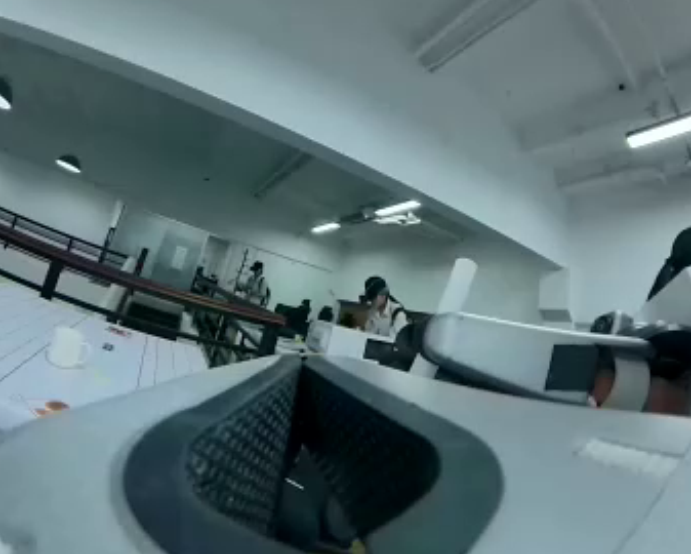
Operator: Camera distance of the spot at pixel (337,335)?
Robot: 2.36 m
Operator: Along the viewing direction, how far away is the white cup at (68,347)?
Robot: 0.65 m
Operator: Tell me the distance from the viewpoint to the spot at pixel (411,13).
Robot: 1.99 m
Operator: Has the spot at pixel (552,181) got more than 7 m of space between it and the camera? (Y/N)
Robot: N
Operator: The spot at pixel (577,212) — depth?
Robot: 3.68 m
